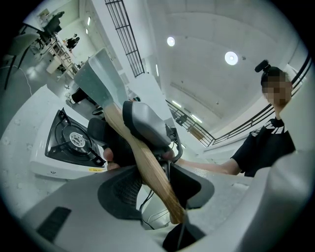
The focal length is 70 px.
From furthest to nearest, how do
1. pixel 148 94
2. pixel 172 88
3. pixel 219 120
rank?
1. pixel 172 88
2. pixel 219 120
3. pixel 148 94

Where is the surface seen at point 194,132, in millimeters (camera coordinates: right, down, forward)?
(2267, 323, 4148)

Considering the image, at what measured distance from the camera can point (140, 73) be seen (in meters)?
4.28

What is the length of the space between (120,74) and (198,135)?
5.60 meters

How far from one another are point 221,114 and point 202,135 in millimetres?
2417

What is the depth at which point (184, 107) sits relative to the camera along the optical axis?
711.5cm

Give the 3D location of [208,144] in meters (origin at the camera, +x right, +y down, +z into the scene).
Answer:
(2.991, 0.987, 3.695)

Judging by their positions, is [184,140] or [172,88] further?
[172,88]

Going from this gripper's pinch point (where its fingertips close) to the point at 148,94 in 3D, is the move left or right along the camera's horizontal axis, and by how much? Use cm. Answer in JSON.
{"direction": "left", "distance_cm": 42.7}

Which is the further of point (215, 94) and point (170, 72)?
point (170, 72)

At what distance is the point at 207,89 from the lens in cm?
414.1

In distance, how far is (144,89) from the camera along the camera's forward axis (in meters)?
3.57

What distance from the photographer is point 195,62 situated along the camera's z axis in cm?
340.4

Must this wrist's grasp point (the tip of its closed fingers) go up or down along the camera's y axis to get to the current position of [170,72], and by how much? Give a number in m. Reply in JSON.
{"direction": "up", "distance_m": 4.703}

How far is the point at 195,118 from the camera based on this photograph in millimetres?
6748

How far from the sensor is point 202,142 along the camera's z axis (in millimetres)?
3669

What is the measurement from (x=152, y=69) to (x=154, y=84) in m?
3.51

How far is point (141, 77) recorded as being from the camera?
403.5 centimetres

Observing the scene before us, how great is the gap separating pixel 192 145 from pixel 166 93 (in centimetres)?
586.7

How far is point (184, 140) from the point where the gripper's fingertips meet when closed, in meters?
4.57

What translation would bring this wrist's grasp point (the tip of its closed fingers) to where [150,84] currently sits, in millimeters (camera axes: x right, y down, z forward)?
(-341, -2290, 3545)

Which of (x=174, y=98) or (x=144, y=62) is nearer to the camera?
(x=144, y=62)

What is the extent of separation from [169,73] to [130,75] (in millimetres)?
3590

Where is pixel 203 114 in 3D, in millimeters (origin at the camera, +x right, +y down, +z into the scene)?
(4063, -1113, 5785)

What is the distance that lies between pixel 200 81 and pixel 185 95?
6.714 ft

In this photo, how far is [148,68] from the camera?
5898mm

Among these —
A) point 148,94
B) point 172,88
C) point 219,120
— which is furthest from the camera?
point 172,88
